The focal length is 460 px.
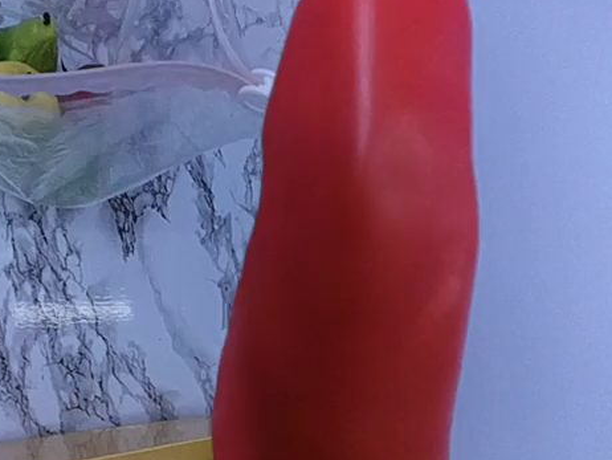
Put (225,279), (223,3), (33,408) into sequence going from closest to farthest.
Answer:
(33,408), (225,279), (223,3)

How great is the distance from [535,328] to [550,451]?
14.6 cm

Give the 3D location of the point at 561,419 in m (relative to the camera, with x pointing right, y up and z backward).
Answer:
(0.284, -0.207, -0.421)

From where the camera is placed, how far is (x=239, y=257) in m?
0.469

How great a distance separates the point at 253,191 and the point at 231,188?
0.099ft

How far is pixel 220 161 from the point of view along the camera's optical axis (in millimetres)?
469

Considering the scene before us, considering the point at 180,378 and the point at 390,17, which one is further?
the point at 180,378

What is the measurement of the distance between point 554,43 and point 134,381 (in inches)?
22.37

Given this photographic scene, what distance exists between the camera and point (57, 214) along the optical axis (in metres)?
0.345

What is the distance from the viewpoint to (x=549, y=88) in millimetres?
454

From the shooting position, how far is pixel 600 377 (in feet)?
1.296

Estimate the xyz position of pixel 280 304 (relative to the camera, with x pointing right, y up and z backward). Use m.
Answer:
(-0.003, -0.009, -0.056)

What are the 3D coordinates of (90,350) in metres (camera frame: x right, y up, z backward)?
(-0.182, -0.100, -0.347)

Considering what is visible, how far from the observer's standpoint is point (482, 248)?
0.511 m

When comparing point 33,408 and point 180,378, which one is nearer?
point 33,408

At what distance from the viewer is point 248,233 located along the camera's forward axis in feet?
1.575

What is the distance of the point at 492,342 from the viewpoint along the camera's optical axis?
19.42 inches

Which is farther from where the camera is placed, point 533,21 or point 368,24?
point 533,21

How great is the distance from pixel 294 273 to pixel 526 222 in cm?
48.7

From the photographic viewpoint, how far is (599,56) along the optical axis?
0.408 m

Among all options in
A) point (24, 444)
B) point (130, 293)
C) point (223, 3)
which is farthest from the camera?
point (223, 3)

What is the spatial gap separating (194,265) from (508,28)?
0.458 meters

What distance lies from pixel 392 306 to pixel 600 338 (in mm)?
469
